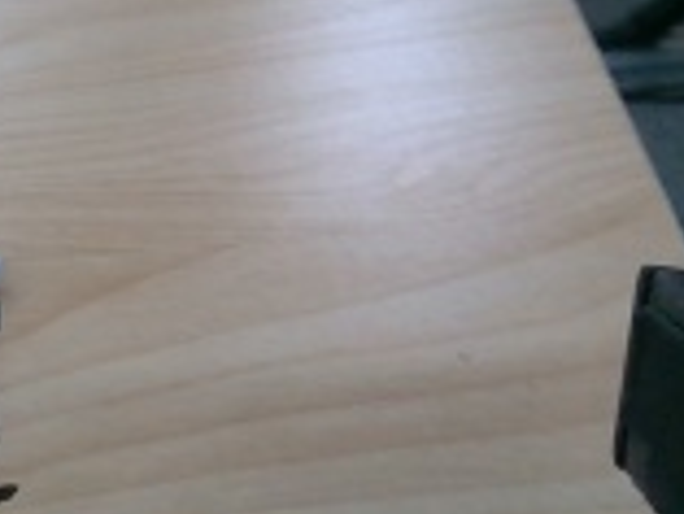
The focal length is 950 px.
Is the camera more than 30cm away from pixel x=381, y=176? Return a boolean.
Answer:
False
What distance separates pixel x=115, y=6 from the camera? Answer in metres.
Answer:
About 0.271m.
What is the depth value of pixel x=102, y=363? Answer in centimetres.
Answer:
About 17.3cm.
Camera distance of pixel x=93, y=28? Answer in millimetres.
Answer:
About 262mm.
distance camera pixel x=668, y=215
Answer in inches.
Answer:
About 7.7in.
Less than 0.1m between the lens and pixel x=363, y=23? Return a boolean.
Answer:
False
